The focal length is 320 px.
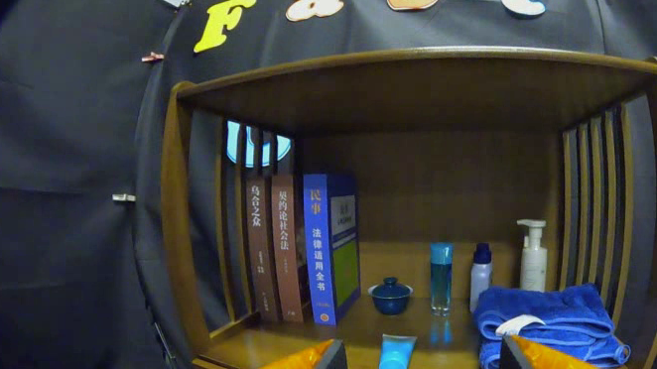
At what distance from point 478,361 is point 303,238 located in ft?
1.067

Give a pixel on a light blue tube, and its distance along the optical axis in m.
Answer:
[396,356], 0.320 m

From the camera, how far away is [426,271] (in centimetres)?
56.9

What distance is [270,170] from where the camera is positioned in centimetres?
57.1

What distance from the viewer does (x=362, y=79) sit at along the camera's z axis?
1.103 feet

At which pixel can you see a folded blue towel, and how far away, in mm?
[549,323], 261 mm

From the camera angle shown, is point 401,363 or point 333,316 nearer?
point 401,363

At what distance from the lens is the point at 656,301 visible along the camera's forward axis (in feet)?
0.538

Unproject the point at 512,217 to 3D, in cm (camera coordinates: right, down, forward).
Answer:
(33.1, 6.7, 51.9)

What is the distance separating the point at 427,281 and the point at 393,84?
0.417 metres

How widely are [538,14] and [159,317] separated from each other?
2.071 m

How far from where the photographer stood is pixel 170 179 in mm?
370

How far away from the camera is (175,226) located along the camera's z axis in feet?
1.203

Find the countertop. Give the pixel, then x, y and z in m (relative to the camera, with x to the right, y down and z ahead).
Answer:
[276, 348], at (-0.087, 0.249, 0.391)

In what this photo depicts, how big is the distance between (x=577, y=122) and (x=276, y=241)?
0.539 meters

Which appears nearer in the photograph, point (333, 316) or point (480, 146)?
point (333, 316)

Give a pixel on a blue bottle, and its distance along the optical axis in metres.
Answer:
(441, 277), 0.465 metres

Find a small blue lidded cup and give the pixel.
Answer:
(390,296)

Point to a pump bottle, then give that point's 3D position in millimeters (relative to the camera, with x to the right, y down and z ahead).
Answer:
(533, 256), at (310, 127, 415)

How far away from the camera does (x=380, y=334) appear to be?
41.8 cm

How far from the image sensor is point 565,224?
454 mm

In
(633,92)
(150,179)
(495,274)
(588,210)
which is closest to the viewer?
(633,92)

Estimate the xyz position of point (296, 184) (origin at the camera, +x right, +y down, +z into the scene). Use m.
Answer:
(-0.050, 0.000, 0.501)
